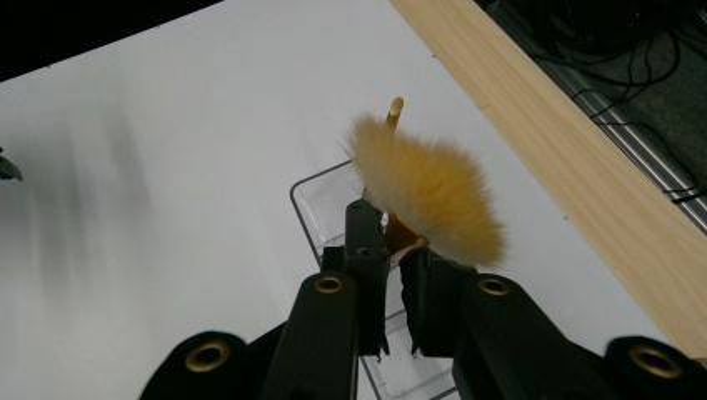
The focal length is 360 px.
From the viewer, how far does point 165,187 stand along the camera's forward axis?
331 mm

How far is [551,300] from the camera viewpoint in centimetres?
26.8

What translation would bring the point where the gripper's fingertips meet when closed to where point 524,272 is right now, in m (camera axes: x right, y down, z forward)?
(0.123, 0.050, 0.166)

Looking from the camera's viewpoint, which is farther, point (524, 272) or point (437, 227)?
point (524, 272)

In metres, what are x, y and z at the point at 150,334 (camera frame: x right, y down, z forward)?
(-0.155, 0.103, 0.277)

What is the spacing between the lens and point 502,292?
71 millimetres

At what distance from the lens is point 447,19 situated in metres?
0.430

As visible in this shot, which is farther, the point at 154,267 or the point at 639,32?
the point at 639,32

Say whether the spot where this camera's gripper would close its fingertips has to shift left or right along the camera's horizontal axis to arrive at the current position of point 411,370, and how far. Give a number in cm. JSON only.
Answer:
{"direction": "right", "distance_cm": 3.2}

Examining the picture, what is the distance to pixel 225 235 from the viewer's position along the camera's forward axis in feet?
1.007

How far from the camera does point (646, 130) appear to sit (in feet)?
4.004

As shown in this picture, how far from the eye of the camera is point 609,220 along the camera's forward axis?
1.050 ft

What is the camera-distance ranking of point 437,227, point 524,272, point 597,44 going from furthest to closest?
point 597,44 → point 524,272 → point 437,227

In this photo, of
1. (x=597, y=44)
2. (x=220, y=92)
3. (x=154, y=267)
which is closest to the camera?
(x=154, y=267)

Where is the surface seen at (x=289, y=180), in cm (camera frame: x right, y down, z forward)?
(-5.7, -1.7, 32.5)

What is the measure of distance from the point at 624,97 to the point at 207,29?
143.5cm

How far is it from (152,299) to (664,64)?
177.3 cm

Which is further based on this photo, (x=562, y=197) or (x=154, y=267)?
(x=562, y=197)

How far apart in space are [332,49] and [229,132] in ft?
0.467

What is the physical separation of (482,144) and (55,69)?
0.458 meters

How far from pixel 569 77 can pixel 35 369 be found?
1.591 m

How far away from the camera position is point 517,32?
139.9 cm

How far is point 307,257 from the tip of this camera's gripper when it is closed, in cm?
19.1

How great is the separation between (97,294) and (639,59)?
5.782 feet

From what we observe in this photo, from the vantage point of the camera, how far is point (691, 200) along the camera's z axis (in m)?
1.111

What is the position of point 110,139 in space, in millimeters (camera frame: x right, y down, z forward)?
(-241, -60, 358)

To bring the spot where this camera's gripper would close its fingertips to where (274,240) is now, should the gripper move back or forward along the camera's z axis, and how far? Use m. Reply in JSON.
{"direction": "forward", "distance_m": 0.189}
